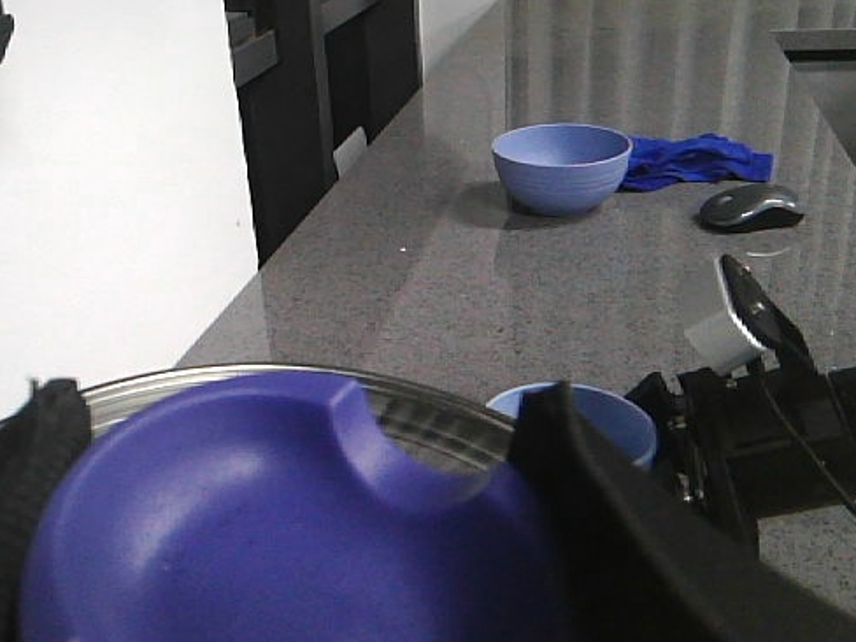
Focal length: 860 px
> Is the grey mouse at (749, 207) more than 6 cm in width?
No
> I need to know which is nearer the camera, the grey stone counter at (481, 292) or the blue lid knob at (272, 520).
The blue lid knob is closer.
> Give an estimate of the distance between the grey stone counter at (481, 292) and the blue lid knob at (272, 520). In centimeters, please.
I'd say 70.0 cm.
